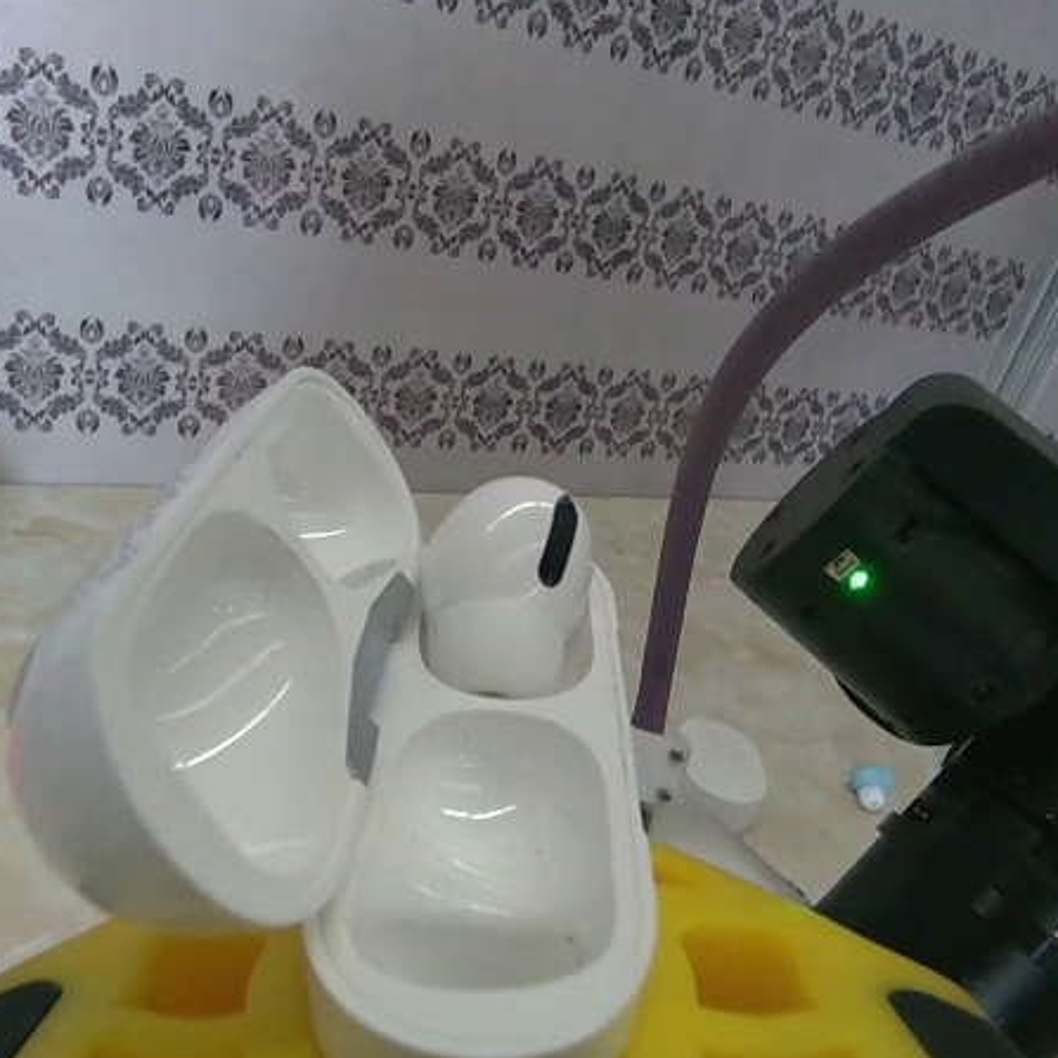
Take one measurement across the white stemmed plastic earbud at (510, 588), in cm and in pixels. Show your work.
Actual span ≈ 1.5 cm
Opposite edges: (422, 588), (588, 588)
Apparent span = 588 − 422 = 166 px
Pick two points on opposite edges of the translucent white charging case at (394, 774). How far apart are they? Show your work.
Actual span ≈ 4.1 cm
Opposite edges: (108, 561), (648, 962)
Apparent span = √((648 − 108)² + (962 − 561)²) = 673 px
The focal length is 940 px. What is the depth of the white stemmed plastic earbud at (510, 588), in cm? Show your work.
Distance from the camera = focal length × actual span / apparent span = 940 × 1.5 / 166 = 8.5 cm
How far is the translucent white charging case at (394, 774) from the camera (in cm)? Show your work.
Distance from the camera = focal length × actual span / apparent span = 940 × 4.1 / 673 = 5.7 cm
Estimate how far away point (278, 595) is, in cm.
6.8
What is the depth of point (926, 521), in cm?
19.9
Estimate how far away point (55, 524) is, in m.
0.527
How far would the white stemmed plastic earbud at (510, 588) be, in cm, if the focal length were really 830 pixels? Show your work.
Distance from the camera = focal length × actual span / apparent span = 830 × 1.5 / 166 = 7.5 cm
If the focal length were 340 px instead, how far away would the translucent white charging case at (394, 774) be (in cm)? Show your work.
Distance from the camera = focal length × actual span / apparent span = 340 × 4.1 / 673 = 2.1 cm
